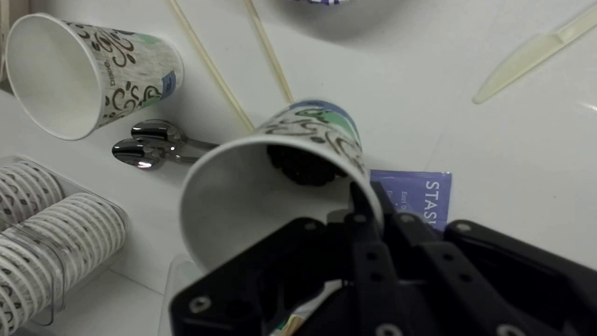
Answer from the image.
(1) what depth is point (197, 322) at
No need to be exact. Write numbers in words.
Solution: Eighty millimetres.
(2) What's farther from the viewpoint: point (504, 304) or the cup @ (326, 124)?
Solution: The cup @ (326, 124).
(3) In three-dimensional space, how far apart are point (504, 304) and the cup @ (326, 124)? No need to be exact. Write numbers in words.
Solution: One hundred fifteen millimetres.
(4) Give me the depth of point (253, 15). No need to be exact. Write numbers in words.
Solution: Three hundred two millimetres.
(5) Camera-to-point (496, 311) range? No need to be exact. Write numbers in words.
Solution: Seventy-five millimetres.
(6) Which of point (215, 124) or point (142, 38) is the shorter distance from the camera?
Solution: Point (142, 38).
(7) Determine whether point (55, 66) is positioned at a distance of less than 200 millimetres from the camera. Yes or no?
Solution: No.
